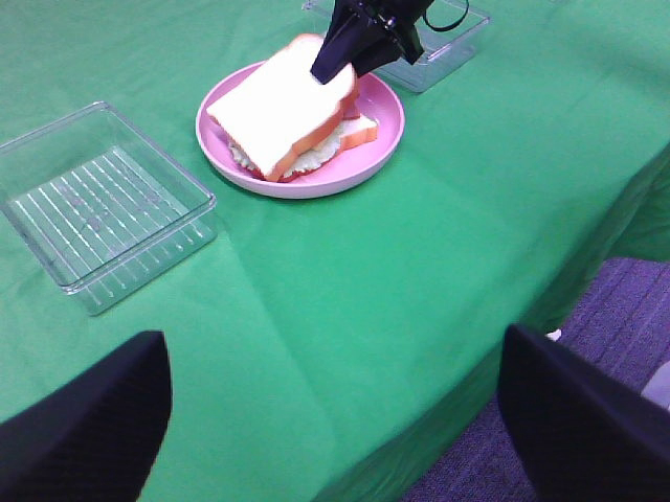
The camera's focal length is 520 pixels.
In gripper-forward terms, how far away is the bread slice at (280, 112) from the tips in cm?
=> In the pointing direction, the distance still to close between the jaws and the bread slice at (280, 112) is 39.0 cm.
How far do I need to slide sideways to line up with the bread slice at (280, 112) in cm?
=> For the fingers to line up with the bread slice at (280, 112), the hand should shift 4.4 cm to the left.
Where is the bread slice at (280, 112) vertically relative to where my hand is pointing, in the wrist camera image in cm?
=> In the wrist camera image, the vertical offset of the bread slice at (280, 112) from the gripper's pointing line is 0.2 cm up.
